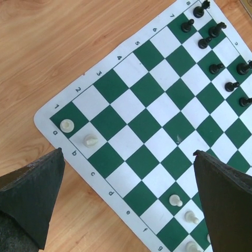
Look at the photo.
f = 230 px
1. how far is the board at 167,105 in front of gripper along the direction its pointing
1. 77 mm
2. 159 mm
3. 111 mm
2.
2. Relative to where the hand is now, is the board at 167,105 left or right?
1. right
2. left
1.
